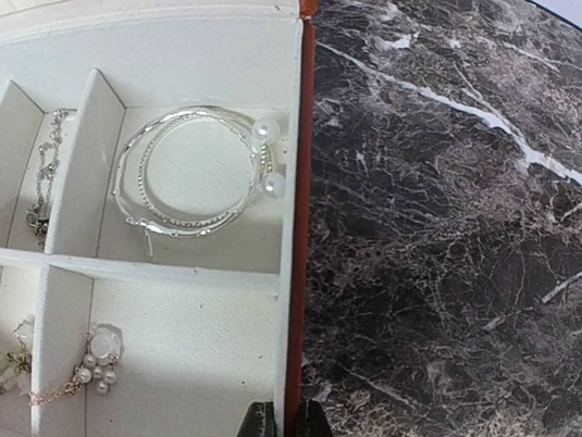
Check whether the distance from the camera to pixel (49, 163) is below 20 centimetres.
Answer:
Yes
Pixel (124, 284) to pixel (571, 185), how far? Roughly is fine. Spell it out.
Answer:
Twenty-four centimetres
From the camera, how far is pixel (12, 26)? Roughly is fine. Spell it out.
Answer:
Eleven centimetres
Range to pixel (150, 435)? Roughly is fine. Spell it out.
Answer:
Twelve centimetres
